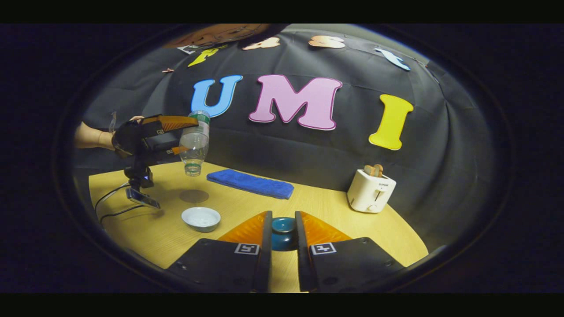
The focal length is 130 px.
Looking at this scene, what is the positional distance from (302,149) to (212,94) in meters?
0.610

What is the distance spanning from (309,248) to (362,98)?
61.6cm

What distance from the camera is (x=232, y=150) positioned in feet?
2.098

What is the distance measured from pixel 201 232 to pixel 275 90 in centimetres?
61.7

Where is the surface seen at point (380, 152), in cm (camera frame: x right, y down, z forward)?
(44.4, -8.5, 47.1)

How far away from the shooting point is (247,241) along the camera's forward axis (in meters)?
0.079

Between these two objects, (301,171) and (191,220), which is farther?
(301,171)

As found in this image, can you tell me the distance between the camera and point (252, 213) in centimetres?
33.4

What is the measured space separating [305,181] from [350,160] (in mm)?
236

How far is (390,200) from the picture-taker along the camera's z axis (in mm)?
463

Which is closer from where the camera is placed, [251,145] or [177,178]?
[177,178]

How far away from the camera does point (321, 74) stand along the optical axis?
15.85 inches

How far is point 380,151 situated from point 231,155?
0.731 meters

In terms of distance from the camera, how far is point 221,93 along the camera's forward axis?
528 millimetres

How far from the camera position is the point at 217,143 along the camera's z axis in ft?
2.123

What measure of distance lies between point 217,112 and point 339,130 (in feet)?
1.965

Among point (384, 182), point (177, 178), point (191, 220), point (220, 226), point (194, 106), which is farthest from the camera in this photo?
point (194, 106)

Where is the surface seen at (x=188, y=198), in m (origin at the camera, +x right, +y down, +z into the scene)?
(-0.287, 0.102, 0.320)

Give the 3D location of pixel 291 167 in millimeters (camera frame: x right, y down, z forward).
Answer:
(38, -6, 600)

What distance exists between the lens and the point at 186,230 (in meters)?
0.189

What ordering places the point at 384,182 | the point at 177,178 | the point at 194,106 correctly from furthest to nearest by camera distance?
the point at 194,106 > the point at 177,178 > the point at 384,182

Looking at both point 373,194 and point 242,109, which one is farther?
point 242,109

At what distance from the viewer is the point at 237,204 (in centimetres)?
36.2
